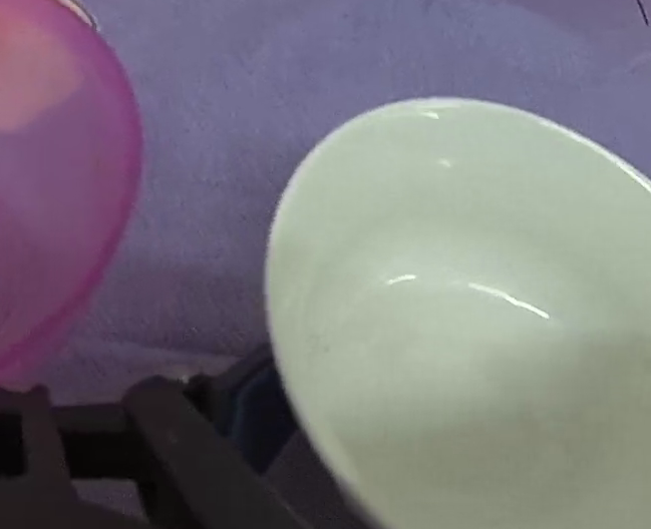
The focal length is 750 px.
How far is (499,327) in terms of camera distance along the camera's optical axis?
0.509ft

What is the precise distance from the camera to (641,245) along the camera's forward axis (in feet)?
0.49

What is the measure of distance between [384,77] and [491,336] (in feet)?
0.33

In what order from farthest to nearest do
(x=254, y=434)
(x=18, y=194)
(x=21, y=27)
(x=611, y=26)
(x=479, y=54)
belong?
(x=611, y=26)
(x=479, y=54)
(x=18, y=194)
(x=21, y=27)
(x=254, y=434)

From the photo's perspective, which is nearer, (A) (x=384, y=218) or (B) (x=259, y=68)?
(A) (x=384, y=218)

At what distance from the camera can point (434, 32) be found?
0.781 feet

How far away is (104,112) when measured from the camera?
13.8cm

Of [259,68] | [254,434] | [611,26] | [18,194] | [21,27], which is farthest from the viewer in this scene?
[611,26]

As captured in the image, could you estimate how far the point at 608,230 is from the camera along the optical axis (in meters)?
0.15

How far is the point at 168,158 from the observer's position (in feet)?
0.61

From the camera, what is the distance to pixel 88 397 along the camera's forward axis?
15.0cm

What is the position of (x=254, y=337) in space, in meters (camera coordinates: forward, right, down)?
(0.168, -0.016, 0.017)

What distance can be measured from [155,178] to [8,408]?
9.4cm

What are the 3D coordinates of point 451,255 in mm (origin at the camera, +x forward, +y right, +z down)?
(155, 26, -2)

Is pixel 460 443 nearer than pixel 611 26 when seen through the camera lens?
Yes

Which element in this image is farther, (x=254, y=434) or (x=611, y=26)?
(x=611, y=26)

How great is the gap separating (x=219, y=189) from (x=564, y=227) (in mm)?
85

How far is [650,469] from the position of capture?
0.443ft

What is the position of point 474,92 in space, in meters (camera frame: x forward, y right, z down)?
(0.228, 0.047, -0.055)

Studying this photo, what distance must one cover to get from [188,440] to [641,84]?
0.771 feet

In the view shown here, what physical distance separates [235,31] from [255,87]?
0.073 ft

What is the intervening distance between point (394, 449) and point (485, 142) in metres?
0.07

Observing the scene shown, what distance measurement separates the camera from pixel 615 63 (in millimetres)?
260
